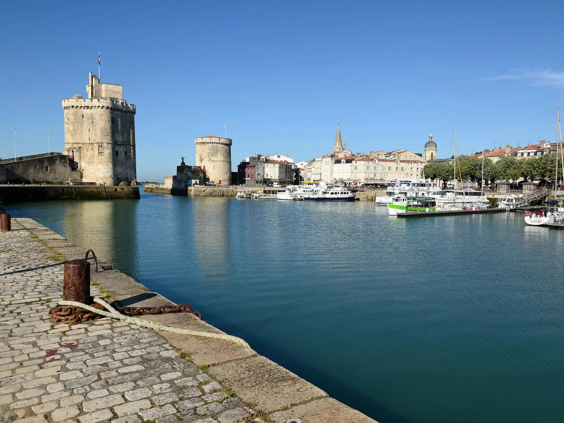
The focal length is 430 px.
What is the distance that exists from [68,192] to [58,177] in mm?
4948

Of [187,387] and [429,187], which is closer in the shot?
[187,387]

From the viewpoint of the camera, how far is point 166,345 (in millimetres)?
5446

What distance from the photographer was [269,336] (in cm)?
852

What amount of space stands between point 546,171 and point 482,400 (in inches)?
2338

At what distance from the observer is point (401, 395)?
20.8 feet

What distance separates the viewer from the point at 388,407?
5.99m

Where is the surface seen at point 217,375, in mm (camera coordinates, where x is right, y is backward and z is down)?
(-699, -4631, 1772)

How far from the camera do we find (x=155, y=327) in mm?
5935

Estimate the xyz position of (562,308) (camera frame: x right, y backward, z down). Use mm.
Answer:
(7247, -10836, 2504)

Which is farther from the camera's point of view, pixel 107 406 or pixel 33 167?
pixel 33 167

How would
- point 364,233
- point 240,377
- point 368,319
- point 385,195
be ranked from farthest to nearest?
point 385,195 > point 364,233 > point 368,319 > point 240,377

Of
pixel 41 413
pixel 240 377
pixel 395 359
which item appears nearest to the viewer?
pixel 41 413

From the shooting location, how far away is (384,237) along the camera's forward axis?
80.3 ft

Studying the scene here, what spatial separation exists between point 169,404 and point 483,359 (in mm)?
6017

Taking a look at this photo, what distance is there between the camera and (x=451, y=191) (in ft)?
185

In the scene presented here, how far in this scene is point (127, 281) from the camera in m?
8.67

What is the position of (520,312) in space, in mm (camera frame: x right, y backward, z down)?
(5934, -10444, 2502)

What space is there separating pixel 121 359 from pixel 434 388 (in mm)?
4651

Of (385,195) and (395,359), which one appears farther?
(385,195)

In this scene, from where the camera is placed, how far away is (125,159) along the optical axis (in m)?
59.6

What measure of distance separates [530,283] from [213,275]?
1025cm

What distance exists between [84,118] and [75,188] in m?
10.1
